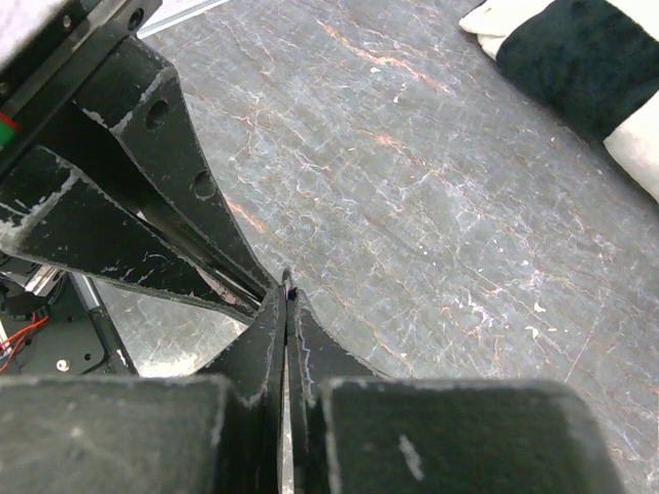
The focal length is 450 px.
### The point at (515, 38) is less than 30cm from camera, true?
nope

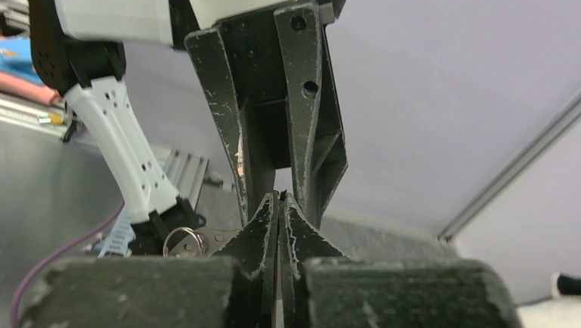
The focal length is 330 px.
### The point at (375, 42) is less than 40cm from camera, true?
nope

